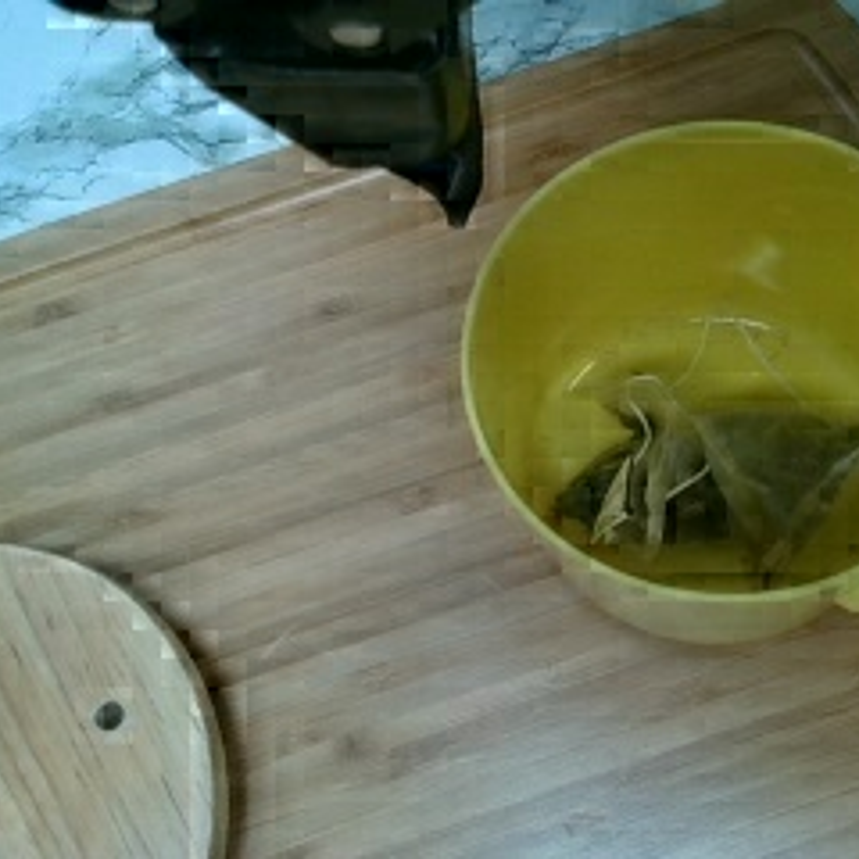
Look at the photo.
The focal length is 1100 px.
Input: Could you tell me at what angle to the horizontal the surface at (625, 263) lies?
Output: about 83°
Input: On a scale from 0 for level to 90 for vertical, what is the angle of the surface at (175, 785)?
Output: about 2°
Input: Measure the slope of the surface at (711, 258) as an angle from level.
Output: about 81°
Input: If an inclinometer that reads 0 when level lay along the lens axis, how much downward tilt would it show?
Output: about 66°
